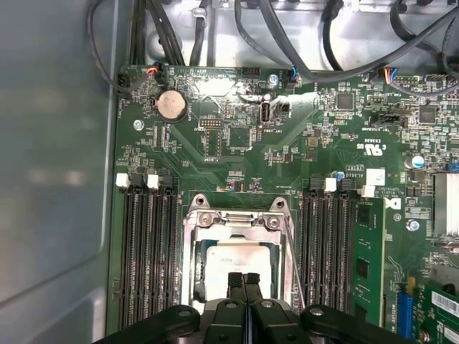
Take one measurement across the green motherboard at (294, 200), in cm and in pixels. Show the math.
Physical span ≈ 22.4 cm
Opposite edges: (113, 200), (433, 200)
Span in the image = 433 - 113 = 320 px
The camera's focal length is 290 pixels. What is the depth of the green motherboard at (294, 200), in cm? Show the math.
Depth = focal length · physical span / span in the image = 290 · 22.4 / 320 = 20.3 cm
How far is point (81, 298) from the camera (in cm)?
17.1
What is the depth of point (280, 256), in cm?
19.3
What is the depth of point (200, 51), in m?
0.219
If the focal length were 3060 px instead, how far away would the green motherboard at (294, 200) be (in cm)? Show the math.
Depth = focal length · physical span / span in the image = 3060 · 22.4 / 320 = 214.2 cm
